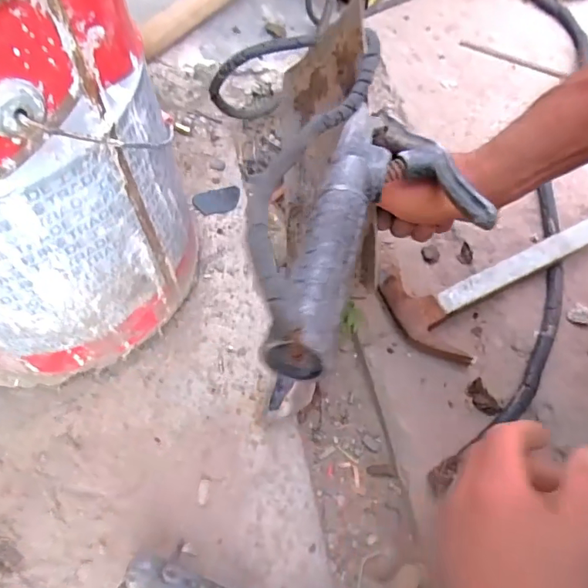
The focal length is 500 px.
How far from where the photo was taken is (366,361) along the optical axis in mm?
534

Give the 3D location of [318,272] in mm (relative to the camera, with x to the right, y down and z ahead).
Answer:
(13, -12, 277)

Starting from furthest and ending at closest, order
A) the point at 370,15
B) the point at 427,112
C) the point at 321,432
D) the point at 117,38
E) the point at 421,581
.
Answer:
1. the point at 370,15
2. the point at 427,112
3. the point at 321,432
4. the point at 421,581
5. the point at 117,38

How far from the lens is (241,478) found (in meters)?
0.47

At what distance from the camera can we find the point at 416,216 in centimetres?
38.9

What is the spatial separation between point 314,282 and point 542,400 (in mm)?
349

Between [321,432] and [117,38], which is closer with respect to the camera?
[117,38]

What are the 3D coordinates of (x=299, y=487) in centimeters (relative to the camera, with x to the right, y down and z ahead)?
(0.5, 17.9, 46.3)

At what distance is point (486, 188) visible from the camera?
367 millimetres

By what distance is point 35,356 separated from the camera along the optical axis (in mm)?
446

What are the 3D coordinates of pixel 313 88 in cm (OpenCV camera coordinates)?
(2.1, -22.4, 54.3)

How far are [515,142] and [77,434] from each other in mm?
457

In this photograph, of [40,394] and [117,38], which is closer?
[117,38]

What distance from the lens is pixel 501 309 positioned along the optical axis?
54.4cm

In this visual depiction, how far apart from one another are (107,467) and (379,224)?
339mm

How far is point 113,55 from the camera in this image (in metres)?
0.31

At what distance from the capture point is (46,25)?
0.26 m

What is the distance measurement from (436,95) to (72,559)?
686mm

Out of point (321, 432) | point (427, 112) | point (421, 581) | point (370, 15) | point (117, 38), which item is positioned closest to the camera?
point (117, 38)

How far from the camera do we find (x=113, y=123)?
32.6cm

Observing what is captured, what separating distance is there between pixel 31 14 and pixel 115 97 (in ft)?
0.25

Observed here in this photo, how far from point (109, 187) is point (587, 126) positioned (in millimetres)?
322

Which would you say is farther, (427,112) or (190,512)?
(427,112)
